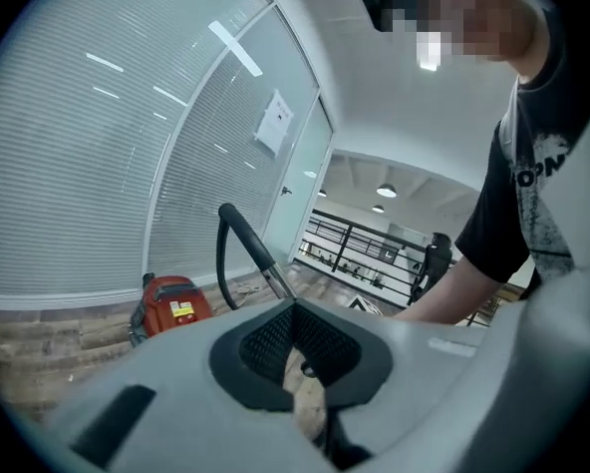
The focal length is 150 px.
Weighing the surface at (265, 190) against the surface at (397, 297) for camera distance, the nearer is the surface at (265, 190).
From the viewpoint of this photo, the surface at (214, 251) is 1.06 meters away.
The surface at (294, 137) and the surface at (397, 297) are 2.43 meters apart.
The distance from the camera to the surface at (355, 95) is 2.03 meters.
